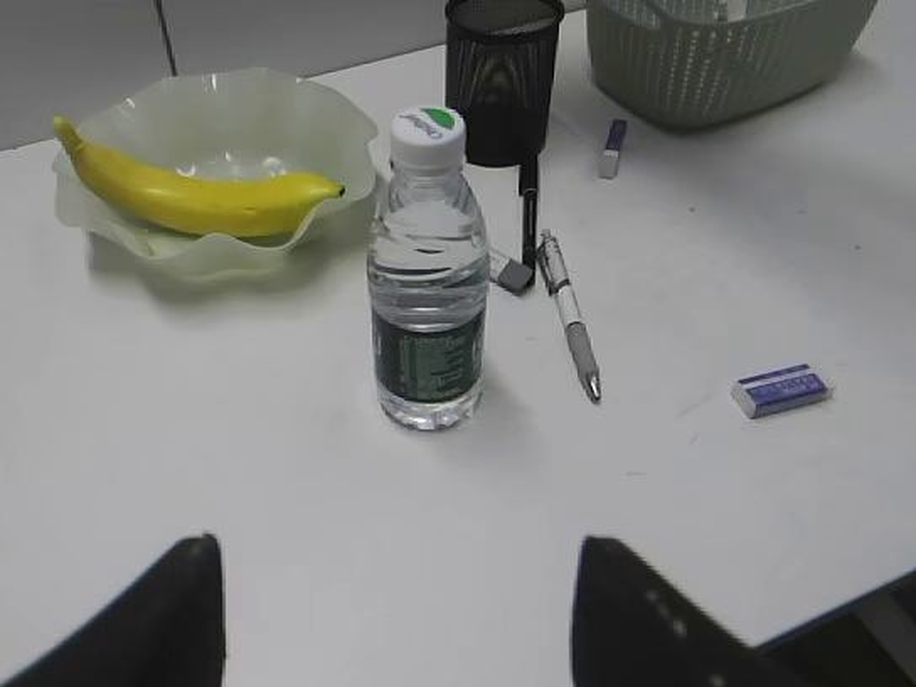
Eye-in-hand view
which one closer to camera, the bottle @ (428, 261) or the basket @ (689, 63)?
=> the bottle
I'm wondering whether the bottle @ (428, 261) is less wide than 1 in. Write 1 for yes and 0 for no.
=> 0
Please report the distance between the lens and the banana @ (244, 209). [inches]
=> 21.1 in
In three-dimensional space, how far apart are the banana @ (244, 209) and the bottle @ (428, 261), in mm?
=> 208 mm
